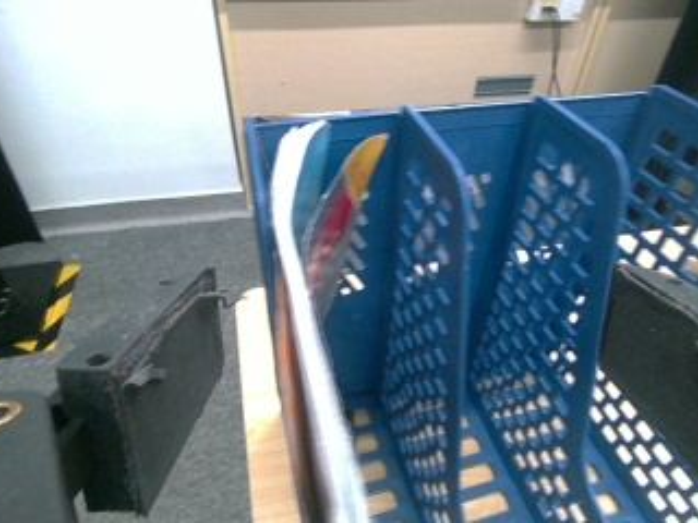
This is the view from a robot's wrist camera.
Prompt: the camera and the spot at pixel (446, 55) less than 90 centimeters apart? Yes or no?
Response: No.

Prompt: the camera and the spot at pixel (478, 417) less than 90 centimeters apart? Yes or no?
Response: Yes.

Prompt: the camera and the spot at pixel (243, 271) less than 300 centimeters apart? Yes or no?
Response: Yes.

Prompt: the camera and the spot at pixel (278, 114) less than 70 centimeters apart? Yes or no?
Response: No.

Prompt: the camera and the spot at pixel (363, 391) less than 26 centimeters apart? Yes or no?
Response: No.

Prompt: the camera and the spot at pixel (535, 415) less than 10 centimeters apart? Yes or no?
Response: No.

